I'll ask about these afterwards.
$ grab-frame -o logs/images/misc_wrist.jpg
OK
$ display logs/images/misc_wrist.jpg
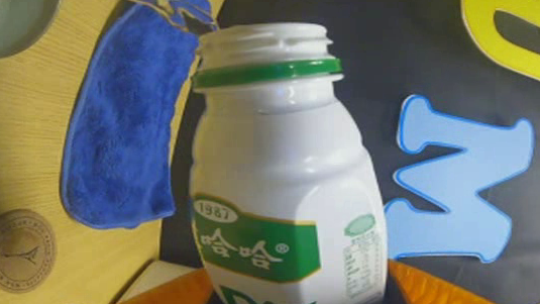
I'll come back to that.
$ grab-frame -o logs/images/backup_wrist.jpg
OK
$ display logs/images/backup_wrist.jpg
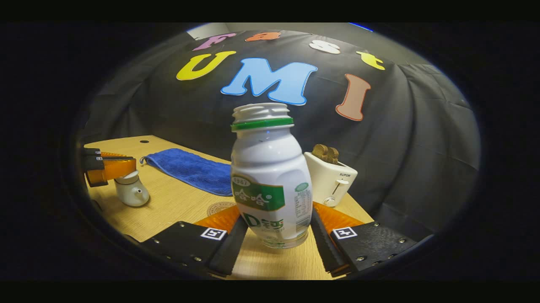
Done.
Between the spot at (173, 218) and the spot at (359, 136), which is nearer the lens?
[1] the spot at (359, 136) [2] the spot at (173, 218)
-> 2
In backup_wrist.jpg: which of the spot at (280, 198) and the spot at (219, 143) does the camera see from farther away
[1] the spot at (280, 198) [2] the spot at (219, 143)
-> 2
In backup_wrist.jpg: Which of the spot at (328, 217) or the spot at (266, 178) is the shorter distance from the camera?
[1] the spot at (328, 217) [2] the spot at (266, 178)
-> 2
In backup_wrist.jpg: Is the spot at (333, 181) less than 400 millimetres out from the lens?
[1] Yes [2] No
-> 1
